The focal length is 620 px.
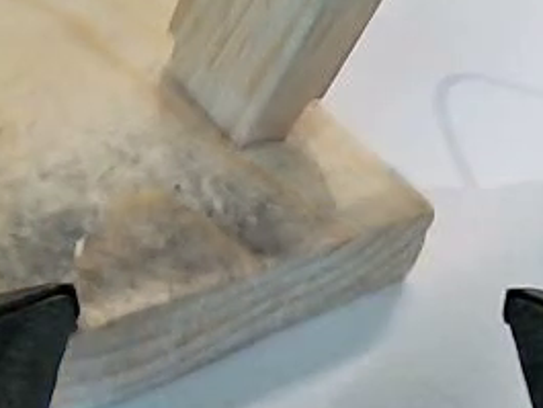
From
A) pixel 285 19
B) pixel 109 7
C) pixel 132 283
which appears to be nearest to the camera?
pixel 132 283

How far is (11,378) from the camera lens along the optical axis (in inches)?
3.11

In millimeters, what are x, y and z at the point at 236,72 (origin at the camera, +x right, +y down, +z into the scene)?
(-9, -33, 161)

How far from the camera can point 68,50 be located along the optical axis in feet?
0.555

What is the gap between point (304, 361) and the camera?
13.6 cm

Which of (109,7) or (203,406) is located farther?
(109,7)

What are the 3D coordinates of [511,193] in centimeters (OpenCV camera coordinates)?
(8.4, -0.3, 21.5)

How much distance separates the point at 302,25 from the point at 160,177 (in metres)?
0.047

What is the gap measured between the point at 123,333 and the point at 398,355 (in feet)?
0.224

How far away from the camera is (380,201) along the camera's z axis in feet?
0.506

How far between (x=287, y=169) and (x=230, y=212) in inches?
0.97

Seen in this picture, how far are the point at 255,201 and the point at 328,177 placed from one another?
23mm

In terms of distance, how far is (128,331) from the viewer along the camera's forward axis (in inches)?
4.24

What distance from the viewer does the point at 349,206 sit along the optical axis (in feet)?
0.493

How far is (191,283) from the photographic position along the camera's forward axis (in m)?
0.119

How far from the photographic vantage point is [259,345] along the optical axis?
0.139 metres

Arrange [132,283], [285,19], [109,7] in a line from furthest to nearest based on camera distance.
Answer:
[109,7], [285,19], [132,283]

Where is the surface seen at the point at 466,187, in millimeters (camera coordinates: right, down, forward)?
(67, -5, 212)

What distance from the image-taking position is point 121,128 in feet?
0.491

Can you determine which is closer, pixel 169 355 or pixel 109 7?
pixel 169 355

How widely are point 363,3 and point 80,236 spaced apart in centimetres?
8.3

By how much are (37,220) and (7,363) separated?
0.153 ft
